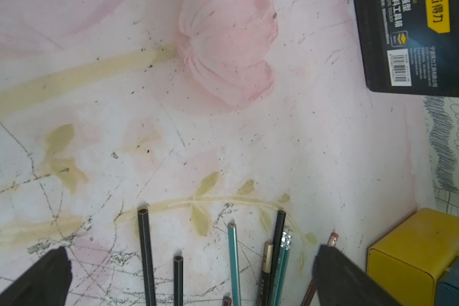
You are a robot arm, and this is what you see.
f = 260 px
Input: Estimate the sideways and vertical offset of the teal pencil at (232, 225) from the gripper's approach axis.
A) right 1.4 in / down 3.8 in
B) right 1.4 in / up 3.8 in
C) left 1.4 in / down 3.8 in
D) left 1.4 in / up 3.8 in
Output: A
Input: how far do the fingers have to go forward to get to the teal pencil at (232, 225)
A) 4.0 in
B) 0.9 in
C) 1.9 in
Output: A
